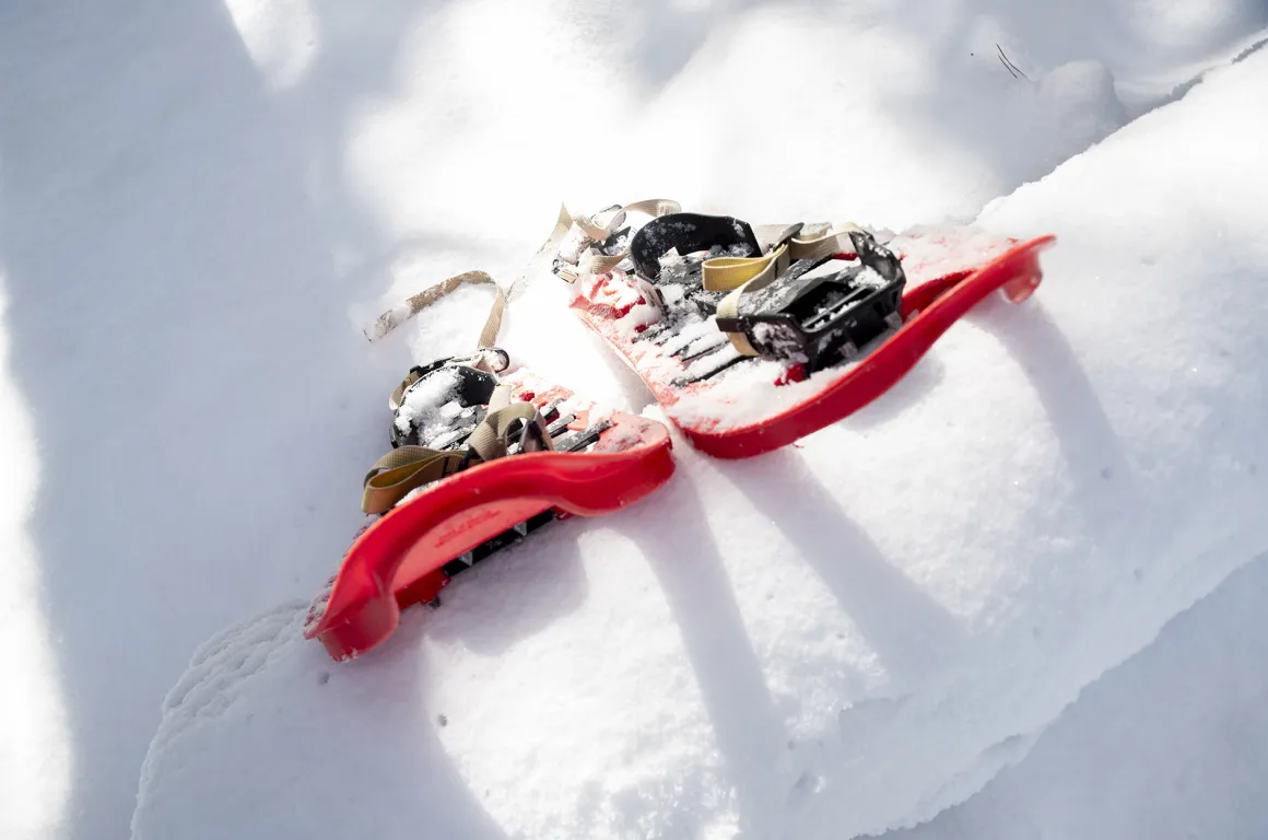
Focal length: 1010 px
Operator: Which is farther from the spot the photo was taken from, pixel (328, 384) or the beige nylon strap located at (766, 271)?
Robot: Pixel (328, 384)
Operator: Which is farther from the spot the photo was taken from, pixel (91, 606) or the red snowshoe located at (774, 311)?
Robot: Pixel (91, 606)
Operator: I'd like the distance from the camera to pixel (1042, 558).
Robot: 89.5 cm
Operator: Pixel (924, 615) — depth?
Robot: 88.2 cm
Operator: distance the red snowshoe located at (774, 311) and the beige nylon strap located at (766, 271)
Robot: 10.8 cm
